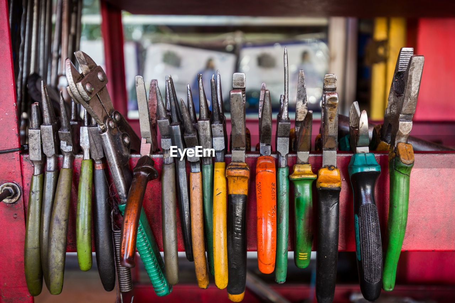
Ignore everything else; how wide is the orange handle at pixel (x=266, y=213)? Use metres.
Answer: 0.015 m
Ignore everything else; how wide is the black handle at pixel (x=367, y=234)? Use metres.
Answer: 0.020 m
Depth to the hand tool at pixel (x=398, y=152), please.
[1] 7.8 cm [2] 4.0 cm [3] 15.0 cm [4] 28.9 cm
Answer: [4] 28.9 cm
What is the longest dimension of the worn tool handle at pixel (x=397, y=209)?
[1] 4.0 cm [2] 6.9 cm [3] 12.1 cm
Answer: [3] 12.1 cm
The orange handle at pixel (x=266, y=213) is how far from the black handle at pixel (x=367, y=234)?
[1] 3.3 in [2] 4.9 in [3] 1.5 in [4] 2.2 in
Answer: [1] 3.3 in
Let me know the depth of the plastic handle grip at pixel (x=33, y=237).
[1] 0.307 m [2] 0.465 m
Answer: [1] 0.307 m
